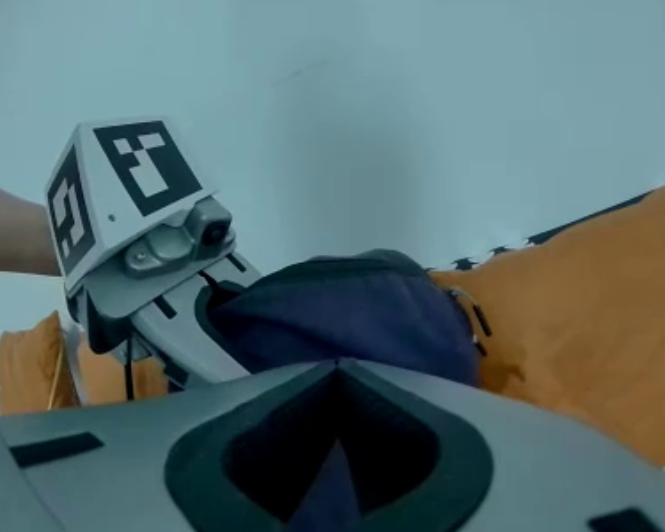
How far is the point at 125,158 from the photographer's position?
108mm

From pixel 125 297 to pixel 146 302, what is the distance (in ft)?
0.036

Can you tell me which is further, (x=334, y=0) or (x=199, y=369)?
(x=334, y=0)

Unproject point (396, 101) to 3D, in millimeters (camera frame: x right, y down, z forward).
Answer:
(97, -247, 353)

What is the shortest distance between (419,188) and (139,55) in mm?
590

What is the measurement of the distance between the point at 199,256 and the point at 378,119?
33.9cm

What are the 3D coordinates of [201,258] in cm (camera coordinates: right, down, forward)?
(-8.3, -0.4, 16.1)

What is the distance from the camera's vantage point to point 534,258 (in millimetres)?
286

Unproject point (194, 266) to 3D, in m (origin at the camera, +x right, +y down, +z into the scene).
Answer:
(-0.085, 0.002, 0.156)

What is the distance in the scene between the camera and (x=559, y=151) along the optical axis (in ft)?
1.100

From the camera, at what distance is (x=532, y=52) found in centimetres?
28.1

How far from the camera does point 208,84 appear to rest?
374 mm

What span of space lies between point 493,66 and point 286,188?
39.2 centimetres

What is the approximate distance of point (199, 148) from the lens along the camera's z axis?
0.418m

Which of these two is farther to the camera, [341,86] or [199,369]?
[341,86]

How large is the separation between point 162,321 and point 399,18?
0.480 m

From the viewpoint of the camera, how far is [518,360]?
0.251 meters

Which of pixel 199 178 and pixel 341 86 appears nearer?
pixel 199 178

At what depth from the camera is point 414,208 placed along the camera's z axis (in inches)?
16.15

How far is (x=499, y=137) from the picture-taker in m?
0.347

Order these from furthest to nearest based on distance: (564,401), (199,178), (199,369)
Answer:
(564,401)
(199,178)
(199,369)

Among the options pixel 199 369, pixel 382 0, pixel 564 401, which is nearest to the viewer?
pixel 199 369

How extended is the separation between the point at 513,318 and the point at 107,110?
0.783 metres
